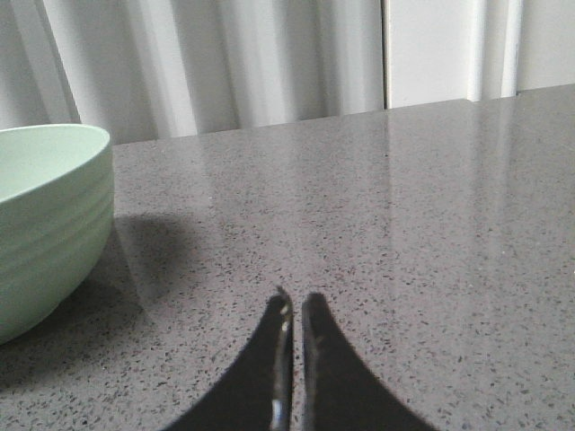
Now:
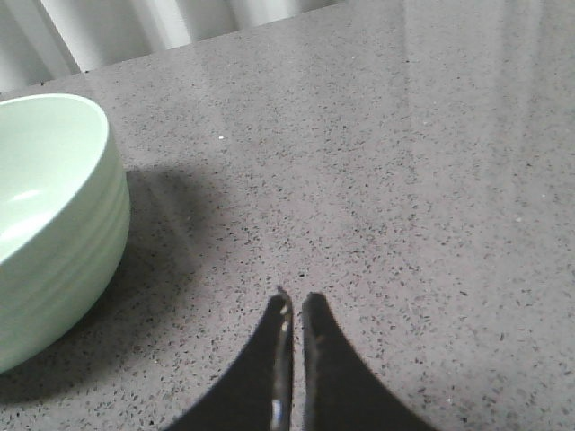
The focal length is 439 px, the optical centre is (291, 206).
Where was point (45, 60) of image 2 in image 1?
hidden
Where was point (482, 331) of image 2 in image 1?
[441, 354]
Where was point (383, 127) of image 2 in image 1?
[360, 197]
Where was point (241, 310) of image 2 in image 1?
[201, 328]
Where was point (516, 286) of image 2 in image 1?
[475, 319]
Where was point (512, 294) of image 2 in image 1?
[472, 325]
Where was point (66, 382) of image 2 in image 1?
[3, 383]
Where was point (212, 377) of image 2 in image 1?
[160, 384]
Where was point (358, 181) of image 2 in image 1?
[332, 234]
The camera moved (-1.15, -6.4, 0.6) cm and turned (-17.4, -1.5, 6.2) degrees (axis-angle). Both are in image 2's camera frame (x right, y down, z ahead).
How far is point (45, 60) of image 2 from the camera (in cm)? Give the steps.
Match in image 1: hidden, so can't triangulate
Estimated depth ≈ 61.8 cm
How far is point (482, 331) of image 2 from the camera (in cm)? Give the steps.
Match in image 1: (441, 354)
Lens distortion: small
Corrected for the turn = (441, 354) rotated by (17.4, 1.5, -6.2) degrees = (454, 200)
Disparity in y = 200 - 331 = -131 px
Pixels from centre = 200 - 206 = -6 px
Depth = (focal length · move down - pixels from centre · move ahead) / disparity = (439 · (-6.4) - (-6) · 0.6) / (-131) = (-2809.6 - (-3.6)) / (-131) = -2806 / (-131) = 21.4 cm
